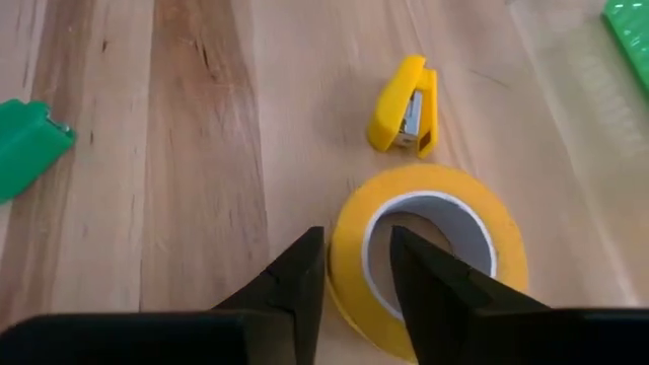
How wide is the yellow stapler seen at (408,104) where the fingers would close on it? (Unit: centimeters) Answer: about 2.4 cm
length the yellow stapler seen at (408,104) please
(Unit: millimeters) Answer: about 38 mm
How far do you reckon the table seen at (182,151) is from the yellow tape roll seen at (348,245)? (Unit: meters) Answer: about 0.076 m
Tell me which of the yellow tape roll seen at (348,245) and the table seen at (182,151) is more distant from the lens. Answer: the table
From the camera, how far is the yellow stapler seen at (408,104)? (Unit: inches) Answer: about 5.1 in
